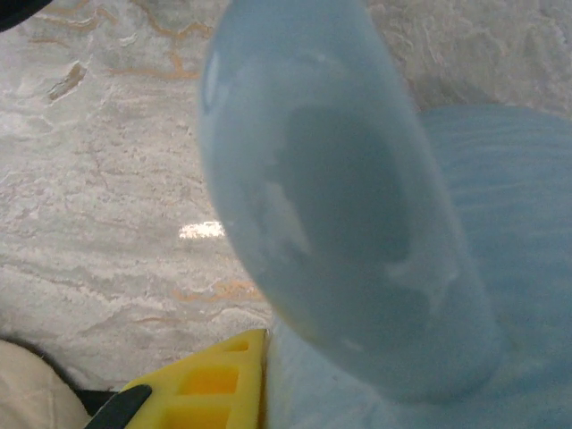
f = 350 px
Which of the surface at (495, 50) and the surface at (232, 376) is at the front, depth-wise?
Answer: the surface at (232, 376)
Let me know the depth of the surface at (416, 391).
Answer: roughly 0.060 m
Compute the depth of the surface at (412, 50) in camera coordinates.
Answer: roughly 0.119 m
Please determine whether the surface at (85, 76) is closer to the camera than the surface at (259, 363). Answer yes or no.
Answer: no
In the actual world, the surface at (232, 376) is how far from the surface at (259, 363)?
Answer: roughly 0.006 m
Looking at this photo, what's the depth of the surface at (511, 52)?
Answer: roughly 0.114 m
